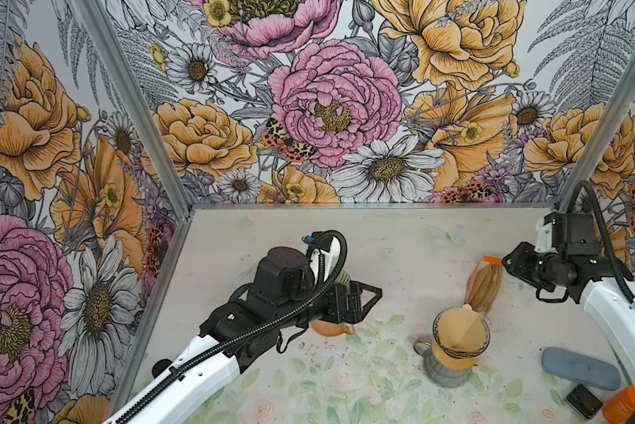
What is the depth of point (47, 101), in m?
0.733
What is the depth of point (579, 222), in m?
0.652
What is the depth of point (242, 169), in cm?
119.1
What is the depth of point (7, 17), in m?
0.648
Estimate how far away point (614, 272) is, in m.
0.552
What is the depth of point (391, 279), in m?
1.079
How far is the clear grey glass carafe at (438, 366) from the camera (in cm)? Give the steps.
True span ≈ 12.7 cm
Edge pixels: (412, 350), (463, 383)
Span in the image = √((463 - 412)² + (383 - 350)²) = 61 px
Focal length ≈ 400 px
Distance from the camera = focal length · true span / span in the image = 400 · 12.7 / 61 = 83.3 cm
